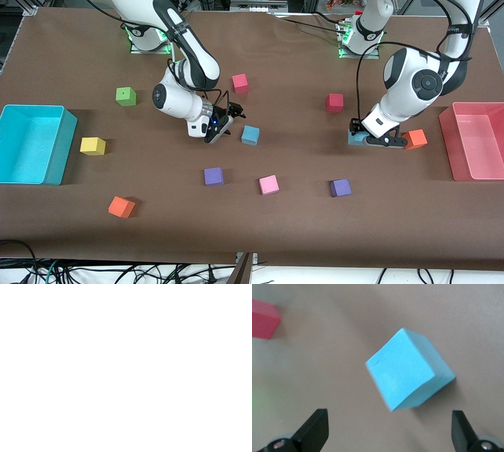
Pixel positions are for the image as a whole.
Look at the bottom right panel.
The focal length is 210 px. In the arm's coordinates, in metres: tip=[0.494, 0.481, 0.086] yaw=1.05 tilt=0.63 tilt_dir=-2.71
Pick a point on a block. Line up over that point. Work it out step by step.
Block: at (410, 369)
Spot straight below the gripper: (439, 404)
Offset right in the picture ≈ -0.004 m
Offset up in the picture ≈ 0.038 m
Picture right, in the arm's axes = (cos(yaw), sin(yaw)) = (cos(1.05), sin(1.05)) = (0.498, 0.867)
Picture up, in the arm's axes = (-sin(yaw), cos(yaw)) = (-0.867, 0.498)
Move = offset right · picture right + offset up · picture up = -0.004 · (0.498, 0.867) + 0.038 · (-0.867, 0.498) = (-0.035, 0.015) m
Goal = tip + move = (0.494, 0.481) + (-0.035, 0.015) = (0.459, 0.496) m
Length of the move = √((-0.035)² + 0.015²) = 0.038 m
Lined up before moving (within 0.02 m)? 0.038 ≥ 0.02, so no
